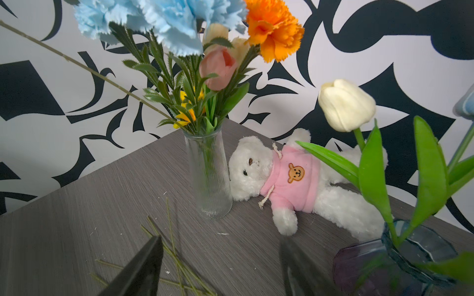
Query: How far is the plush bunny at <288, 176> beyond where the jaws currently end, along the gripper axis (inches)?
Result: 8.6 in or so.
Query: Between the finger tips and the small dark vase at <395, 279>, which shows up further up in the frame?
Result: The finger tips are further up in the frame.
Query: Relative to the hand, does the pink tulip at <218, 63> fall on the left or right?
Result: From what I can see, left.
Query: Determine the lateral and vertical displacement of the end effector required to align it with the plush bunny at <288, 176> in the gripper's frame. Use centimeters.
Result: In the tool frame, pointing the fingers straight at the plush bunny at <288, 176> calls for a shift of 12.2 cm right and 11.0 cm down.
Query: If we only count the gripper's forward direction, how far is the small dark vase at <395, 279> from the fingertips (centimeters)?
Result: 3.7 cm along the approach axis.
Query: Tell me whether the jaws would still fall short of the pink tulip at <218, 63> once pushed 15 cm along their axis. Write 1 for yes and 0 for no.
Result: 0
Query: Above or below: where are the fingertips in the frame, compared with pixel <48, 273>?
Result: In the frame, the fingertips are above pixel <48, 273>.
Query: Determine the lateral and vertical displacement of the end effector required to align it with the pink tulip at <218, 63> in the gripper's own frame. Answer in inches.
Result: To center the pink tulip at <218, 63> on the tool axis, the gripper moves 0.5 in left and 3.4 in up.
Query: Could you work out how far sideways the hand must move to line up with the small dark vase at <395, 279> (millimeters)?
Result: For the small dark vase at <395, 279>: 175 mm right.
